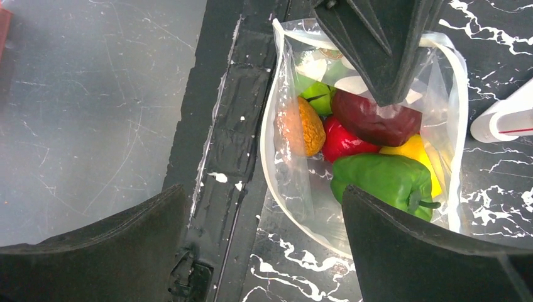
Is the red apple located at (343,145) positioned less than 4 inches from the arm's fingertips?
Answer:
no
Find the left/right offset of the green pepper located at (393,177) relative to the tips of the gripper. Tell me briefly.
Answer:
4.0 inches right or so.
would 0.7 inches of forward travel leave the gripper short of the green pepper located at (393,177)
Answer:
yes
